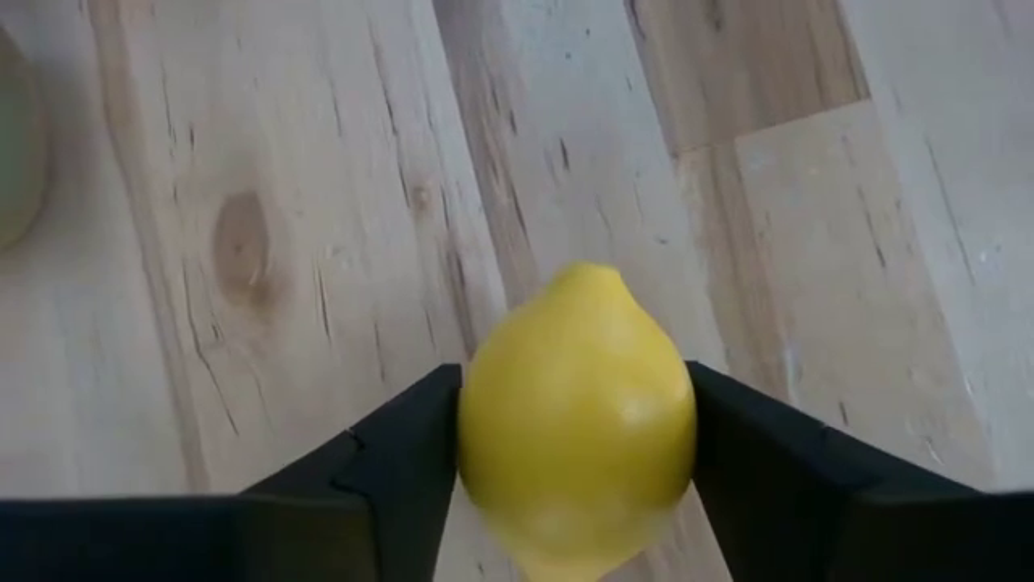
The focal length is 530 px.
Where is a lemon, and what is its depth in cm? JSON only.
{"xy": [575, 395], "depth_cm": 8.2}
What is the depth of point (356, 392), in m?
0.129
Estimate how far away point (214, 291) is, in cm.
13.7
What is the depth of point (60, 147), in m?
0.148
